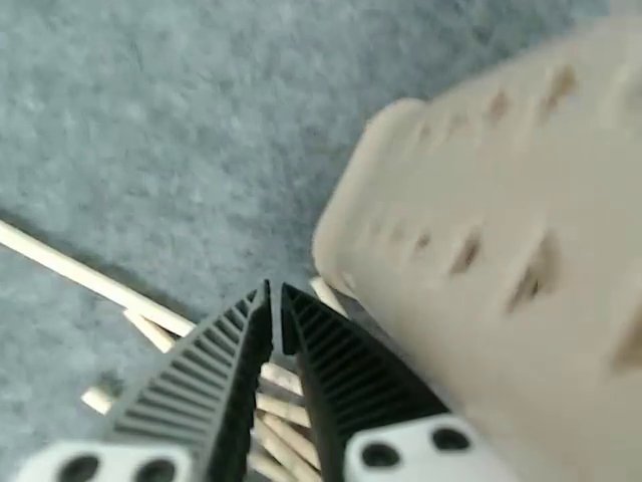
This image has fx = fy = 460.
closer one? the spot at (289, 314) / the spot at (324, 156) The spot at (289, 314)
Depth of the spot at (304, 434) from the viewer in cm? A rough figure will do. 17cm
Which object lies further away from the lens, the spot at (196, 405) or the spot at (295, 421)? The spot at (295, 421)
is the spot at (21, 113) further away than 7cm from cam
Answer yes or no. Yes
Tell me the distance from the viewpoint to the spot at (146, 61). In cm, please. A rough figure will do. 15cm
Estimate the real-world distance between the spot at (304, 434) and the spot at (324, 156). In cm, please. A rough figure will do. 10cm
